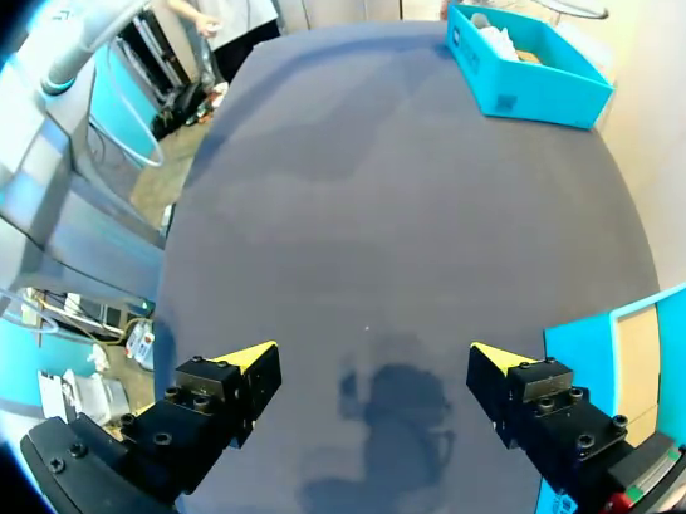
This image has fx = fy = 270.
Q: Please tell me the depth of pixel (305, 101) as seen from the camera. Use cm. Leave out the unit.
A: 51.3
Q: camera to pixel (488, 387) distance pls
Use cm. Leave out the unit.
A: 8.6
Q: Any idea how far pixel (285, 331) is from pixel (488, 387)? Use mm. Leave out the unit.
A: 301
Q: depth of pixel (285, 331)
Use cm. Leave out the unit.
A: 34.9
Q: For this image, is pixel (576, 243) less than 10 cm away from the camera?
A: no
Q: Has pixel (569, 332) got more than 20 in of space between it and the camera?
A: no
